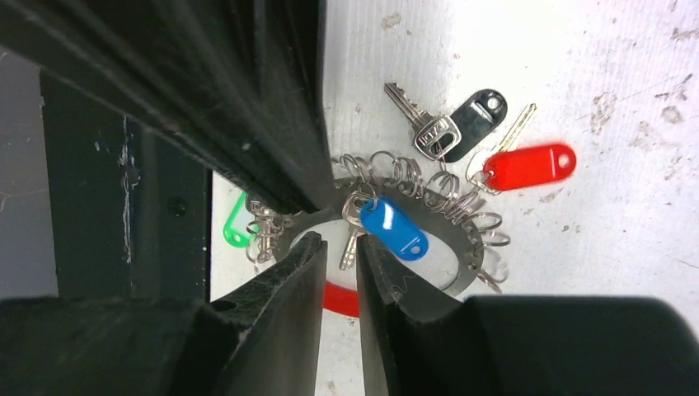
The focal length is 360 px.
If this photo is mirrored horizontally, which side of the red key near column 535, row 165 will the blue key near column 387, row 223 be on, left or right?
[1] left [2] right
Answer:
2
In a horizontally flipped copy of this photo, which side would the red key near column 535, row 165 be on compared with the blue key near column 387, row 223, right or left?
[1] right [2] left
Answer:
2
